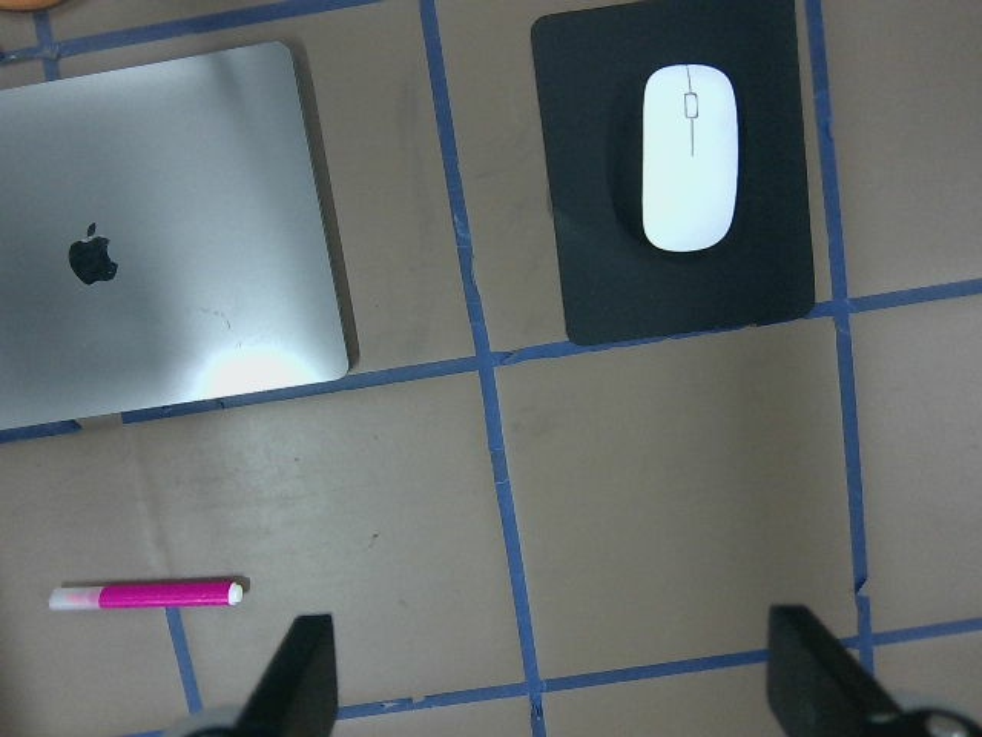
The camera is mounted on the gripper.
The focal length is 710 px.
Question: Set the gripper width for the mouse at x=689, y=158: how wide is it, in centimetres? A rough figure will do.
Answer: 6 cm

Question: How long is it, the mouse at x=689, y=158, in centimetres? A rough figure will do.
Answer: 11 cm

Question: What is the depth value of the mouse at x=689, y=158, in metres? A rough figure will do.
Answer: 0.43 m

